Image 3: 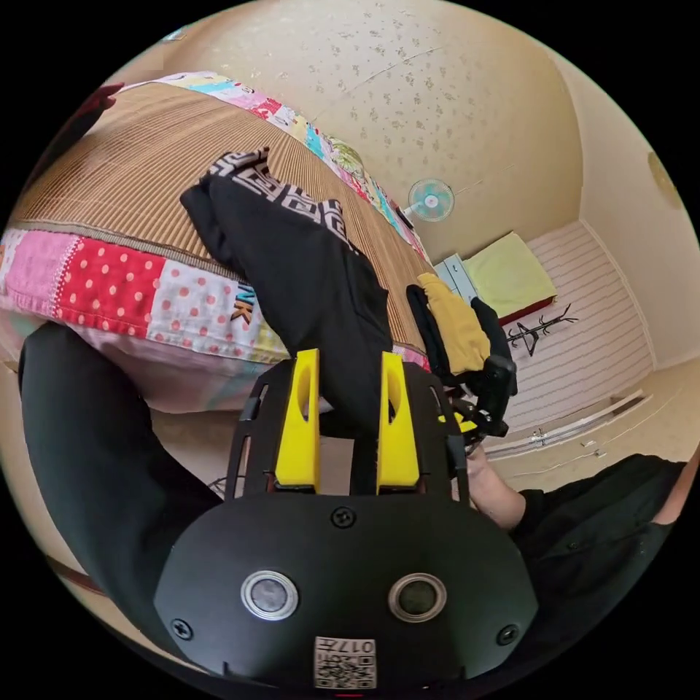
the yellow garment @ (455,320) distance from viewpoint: 65.7 centimetres
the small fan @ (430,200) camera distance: 146.8 centimetres
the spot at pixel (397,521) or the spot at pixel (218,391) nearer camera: the spot at pixel (397,521)
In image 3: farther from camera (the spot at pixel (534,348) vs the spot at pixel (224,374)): the spot at pixel (534,348)
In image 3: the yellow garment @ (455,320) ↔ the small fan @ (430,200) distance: 155.6 centimetres
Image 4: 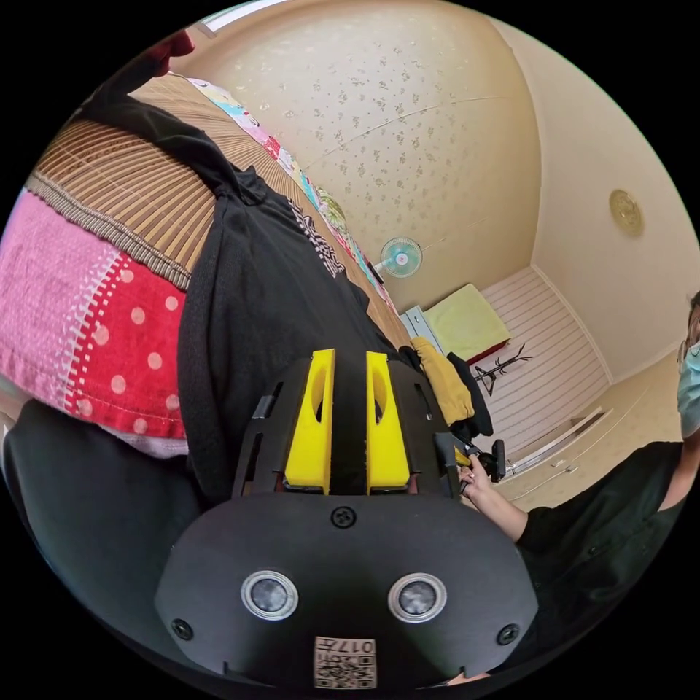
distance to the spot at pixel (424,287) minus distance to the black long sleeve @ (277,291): 250.2 centimetres
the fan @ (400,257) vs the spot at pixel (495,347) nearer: the fan @ (400,257)
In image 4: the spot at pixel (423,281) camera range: 260.7 centimetres
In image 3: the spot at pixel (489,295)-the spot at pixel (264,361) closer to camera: the spot at pixel (264,361)
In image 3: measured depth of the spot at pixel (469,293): 225.1 centimetres
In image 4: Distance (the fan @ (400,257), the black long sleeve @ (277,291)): 201.3 centimetres
